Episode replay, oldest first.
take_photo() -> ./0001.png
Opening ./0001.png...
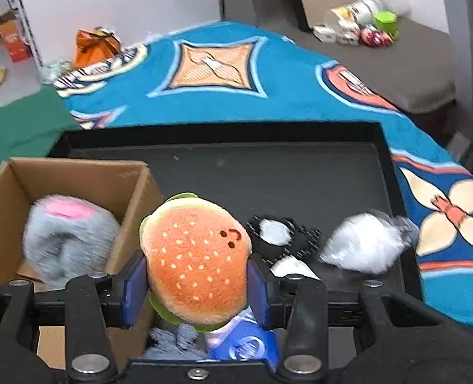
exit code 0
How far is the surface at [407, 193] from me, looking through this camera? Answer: The depth is 36.4 centimetres.
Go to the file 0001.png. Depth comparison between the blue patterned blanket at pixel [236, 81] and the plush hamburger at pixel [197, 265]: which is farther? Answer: I think the blue patterned blanket.
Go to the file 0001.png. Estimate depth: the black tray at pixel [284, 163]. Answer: About 41.0 centimetres from the camera.
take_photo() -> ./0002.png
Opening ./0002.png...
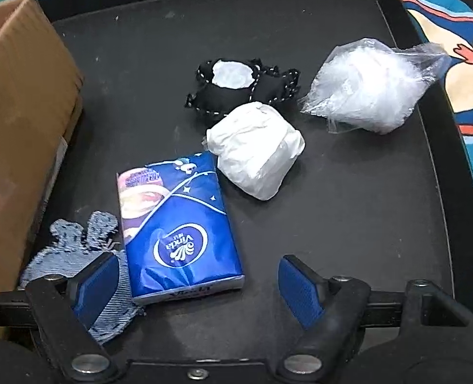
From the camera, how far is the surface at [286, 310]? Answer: Its depth is about 16.2 centimetres.
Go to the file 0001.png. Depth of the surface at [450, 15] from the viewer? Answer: 37.2 centimetres, roughly.
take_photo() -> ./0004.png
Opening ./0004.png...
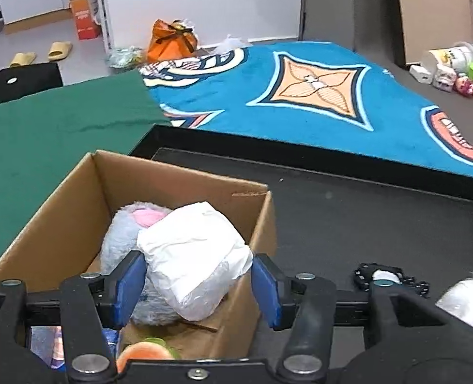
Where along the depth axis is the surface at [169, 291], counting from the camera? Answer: Somewhere near 12.8 centimetres.
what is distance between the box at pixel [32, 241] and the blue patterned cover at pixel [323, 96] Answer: approx 45.9 centimetres
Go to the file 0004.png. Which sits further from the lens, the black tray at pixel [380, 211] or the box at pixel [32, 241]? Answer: The black tray, it's more distant.
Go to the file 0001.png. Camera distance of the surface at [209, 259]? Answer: It's 12.8 centimetres away.
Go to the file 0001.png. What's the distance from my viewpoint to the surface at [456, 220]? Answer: 33.8 centimetres from the camera.
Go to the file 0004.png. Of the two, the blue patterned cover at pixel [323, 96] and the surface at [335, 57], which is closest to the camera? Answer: The blue patterned cover at pixel [323, 96], it seems.
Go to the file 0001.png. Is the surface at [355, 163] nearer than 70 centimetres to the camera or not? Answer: yep
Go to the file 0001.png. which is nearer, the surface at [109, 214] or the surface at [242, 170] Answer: The surface at [109, 214] is nearer.
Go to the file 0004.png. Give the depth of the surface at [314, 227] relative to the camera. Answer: 35.3 centimetres, roughly.
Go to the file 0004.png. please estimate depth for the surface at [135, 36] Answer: I'd say 141.3 centimetres.
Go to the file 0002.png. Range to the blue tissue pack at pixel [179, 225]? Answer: It's about 16.4 centimetres away.
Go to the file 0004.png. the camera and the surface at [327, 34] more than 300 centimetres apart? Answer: nope
